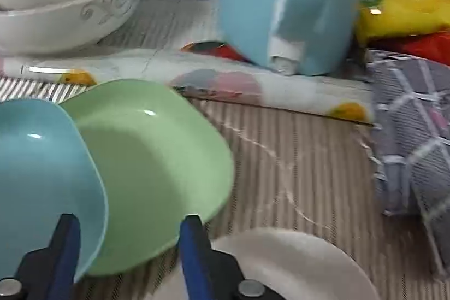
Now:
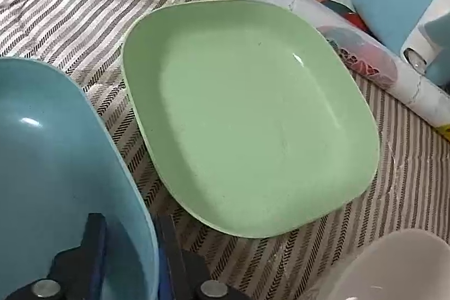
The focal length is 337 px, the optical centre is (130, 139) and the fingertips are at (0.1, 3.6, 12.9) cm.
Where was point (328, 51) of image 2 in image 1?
[176, 101]
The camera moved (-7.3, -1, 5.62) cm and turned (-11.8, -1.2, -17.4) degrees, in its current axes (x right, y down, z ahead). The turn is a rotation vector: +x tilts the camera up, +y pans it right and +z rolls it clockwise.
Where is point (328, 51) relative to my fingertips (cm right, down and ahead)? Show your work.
Match in image 1: (176, 101)
Lens distortion: too large to triangulate
Depth by eye ≈ 18.7 cm
Right of the camera ≈ 13.0 cm
Down from the camera ≈ -5.7 cm
Offset = (right, down, depth) - fingertips = (13.0, -5.7, 18.7) - (0.1, 3.6, 12.9) = (12.9, -9.3, 5.8) cm
Between the fingers? no
